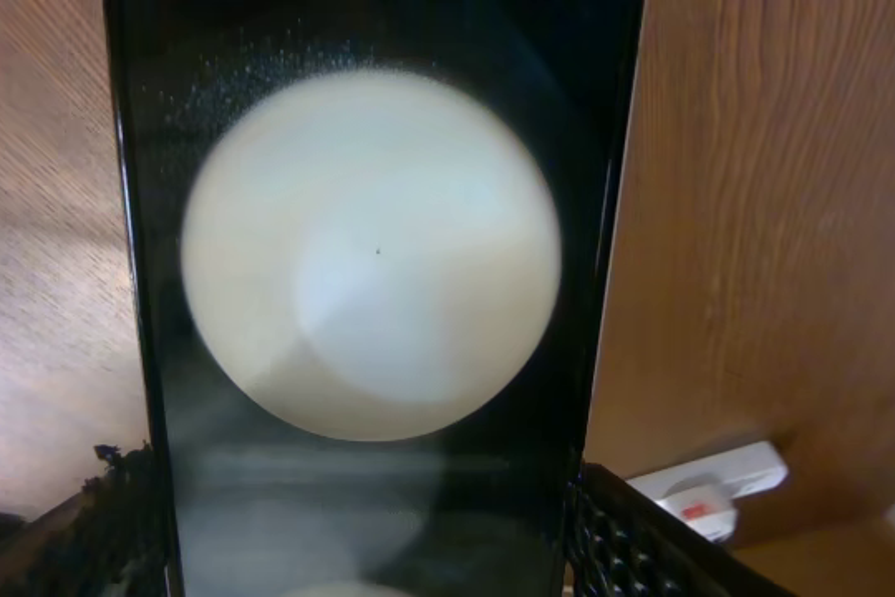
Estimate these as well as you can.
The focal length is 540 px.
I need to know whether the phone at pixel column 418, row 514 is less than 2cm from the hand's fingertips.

Yep.

